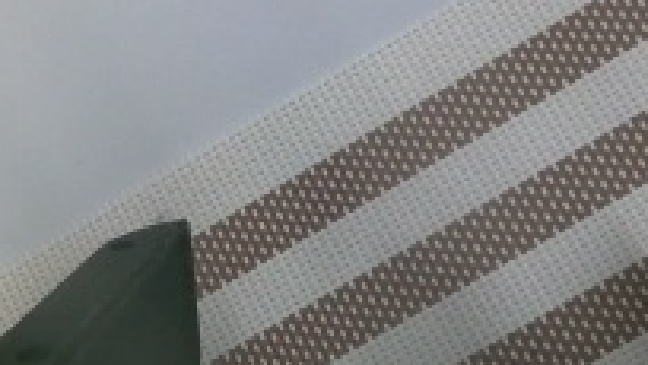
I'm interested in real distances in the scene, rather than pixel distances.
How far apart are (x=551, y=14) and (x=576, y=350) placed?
0.063 metres

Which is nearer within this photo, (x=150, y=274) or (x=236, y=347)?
(x=150, y=274)

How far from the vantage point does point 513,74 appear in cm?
12.9

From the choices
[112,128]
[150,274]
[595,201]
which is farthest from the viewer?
[112,128]

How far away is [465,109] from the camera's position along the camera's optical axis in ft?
0.426

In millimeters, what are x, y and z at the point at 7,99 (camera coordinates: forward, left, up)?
(153, 66, 17)

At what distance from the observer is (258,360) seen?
0.132m

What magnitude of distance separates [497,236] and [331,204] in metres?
0.032

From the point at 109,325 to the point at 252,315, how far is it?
0.062 m

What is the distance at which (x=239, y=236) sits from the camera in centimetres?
13.7

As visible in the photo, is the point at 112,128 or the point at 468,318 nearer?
the point at 468,318

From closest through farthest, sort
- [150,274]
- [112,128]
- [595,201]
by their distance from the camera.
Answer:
[150,274] < [595,201] < [112,128]

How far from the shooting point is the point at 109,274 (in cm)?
8.2

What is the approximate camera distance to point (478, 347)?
0.123 metres

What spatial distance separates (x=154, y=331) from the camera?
3.28 inches

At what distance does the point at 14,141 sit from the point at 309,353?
77mm

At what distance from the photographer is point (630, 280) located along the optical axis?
0.389 feet

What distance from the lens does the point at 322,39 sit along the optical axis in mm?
138

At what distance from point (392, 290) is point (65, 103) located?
0.079 m

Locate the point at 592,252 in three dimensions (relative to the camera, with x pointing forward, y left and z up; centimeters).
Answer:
(12.1, -4.9, -1.3)

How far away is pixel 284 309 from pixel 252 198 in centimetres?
2.3

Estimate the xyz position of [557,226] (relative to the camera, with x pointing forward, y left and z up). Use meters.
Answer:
(0.123, -0.043, -0.008)
